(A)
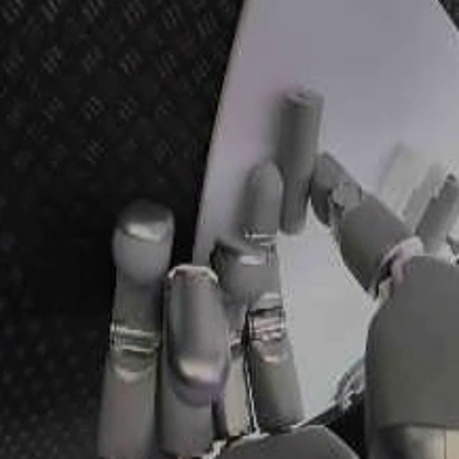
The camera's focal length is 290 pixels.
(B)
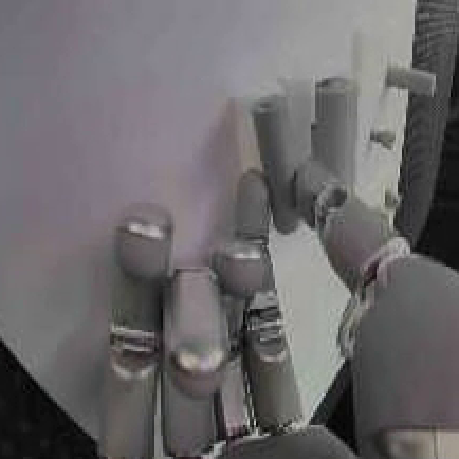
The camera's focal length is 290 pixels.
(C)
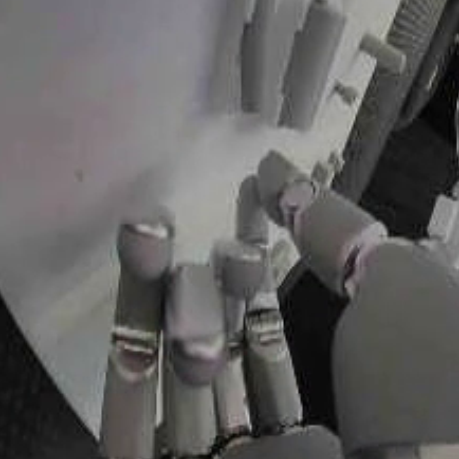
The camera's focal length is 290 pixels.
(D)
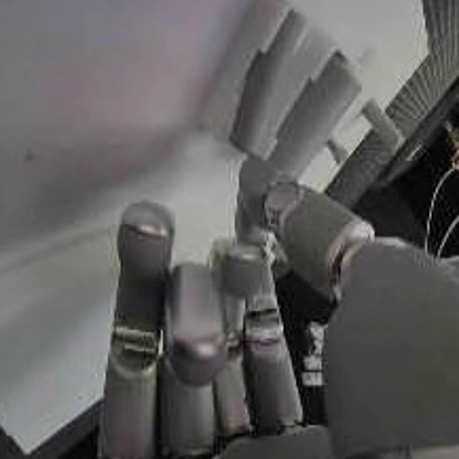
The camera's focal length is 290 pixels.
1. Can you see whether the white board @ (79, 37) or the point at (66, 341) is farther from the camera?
The point at (66, 341)
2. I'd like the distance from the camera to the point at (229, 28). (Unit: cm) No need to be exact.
10 cm
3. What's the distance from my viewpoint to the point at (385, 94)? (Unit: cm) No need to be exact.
26 cm
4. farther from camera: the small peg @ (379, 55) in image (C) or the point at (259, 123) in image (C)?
The small peg @ (379, 55) in image (C)
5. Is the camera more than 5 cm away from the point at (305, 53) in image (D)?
Yes
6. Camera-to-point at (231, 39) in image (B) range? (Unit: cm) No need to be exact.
11 cm
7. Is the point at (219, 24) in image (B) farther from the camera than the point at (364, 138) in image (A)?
No
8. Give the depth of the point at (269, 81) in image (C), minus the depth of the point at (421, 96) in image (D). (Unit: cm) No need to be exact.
-25 cm
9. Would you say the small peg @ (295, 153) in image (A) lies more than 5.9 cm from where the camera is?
Yes
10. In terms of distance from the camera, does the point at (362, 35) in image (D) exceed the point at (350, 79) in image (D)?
Yes
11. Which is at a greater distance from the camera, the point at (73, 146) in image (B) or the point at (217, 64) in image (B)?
The point at (217, 64) in image (B)
